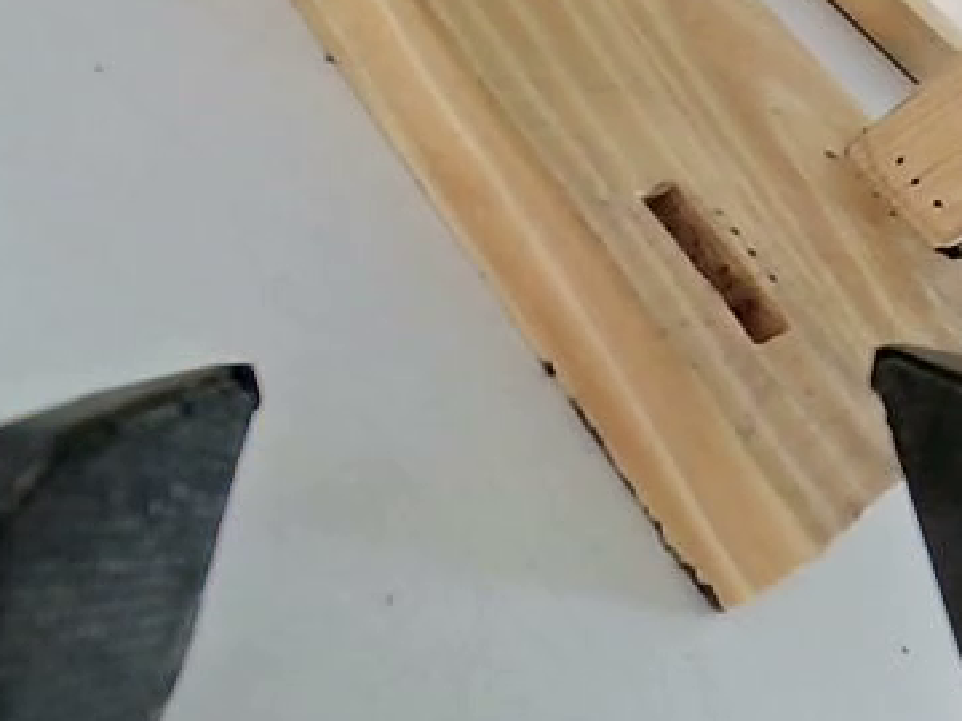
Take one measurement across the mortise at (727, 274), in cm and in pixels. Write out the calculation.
Real size ≈ 4.0 cm
Opposite edges: (659, 187), (774, 334)
Size in pixels = √((774 − 659)² + (334 − 187)²) = 187 px
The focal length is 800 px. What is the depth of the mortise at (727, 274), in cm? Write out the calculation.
Depth = focal length × real size / size in pixels = 800 × 4.0 / 187 = 17.1 cm
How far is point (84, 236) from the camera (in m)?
0.125
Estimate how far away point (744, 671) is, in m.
0.135
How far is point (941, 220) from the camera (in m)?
0.233
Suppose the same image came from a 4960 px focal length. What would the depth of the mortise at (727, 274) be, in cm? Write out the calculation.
Depth = focal length × real size / size in pixels = 4960 × 4.0 / 187 = 106.1 cm
